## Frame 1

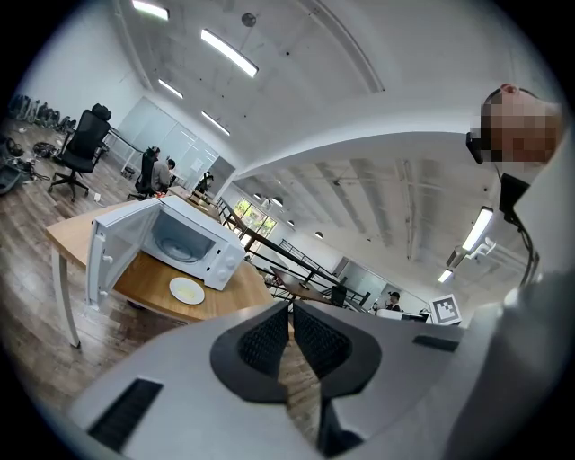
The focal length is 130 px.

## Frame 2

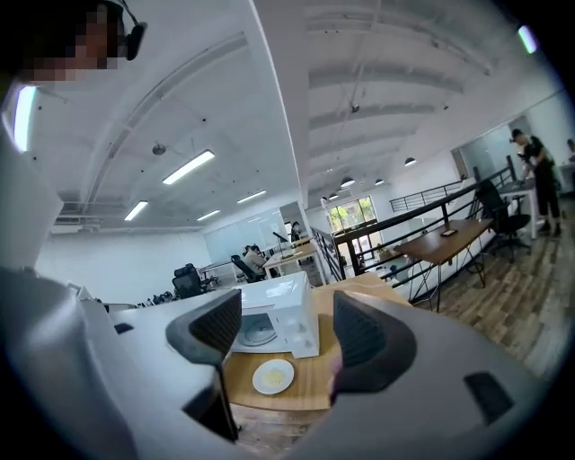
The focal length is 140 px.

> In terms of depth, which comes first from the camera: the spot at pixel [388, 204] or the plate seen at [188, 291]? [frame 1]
the plate seen at [188, 291]
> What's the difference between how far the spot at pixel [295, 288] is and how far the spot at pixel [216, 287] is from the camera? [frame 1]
1.00 m
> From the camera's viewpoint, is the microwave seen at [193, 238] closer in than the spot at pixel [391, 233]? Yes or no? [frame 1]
yes
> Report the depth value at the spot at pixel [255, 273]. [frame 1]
1.16 m
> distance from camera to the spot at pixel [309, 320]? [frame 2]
0.40 m
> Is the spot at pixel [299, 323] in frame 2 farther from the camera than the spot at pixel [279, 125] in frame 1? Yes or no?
no
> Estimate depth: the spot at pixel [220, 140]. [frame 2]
2.61 m
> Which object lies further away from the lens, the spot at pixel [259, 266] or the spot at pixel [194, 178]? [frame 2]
the spot at pixel [194, 178]
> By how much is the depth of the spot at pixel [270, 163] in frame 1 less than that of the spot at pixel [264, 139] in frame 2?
0.70 m
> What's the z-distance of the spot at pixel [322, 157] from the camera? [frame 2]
4.50 m
